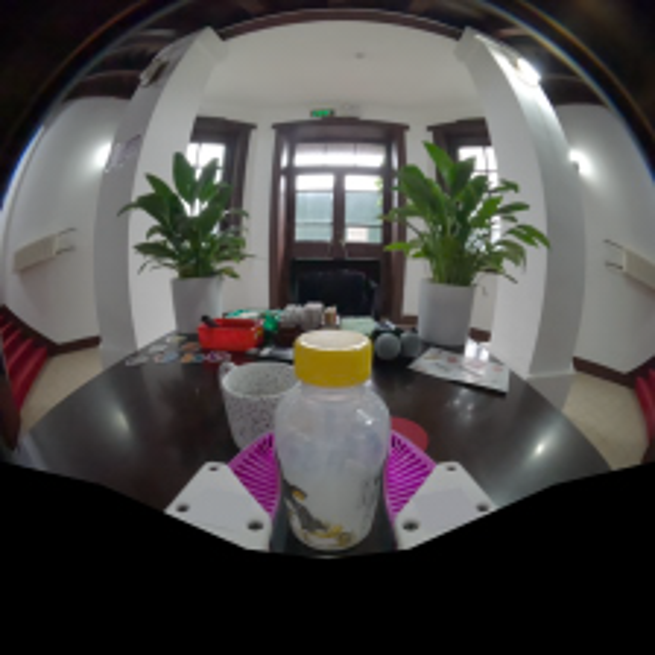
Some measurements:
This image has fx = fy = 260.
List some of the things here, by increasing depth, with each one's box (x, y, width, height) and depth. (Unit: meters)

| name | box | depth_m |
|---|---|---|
| red round coaster | [392, 415, 38, 35] | 0.303 |
| white speckled mug | [219, 363, 79, 87] | 0.314 |
| red plastic basket | [196, 319, 67, 32] | 0.539 |
| potted green plant | [117, 152, 134, 181] | 0.558 |
| potted green plant | [380, 143, 170, 205] | 0.616 |
| black chair | [295, 269, 85, 50] | 1.067 |

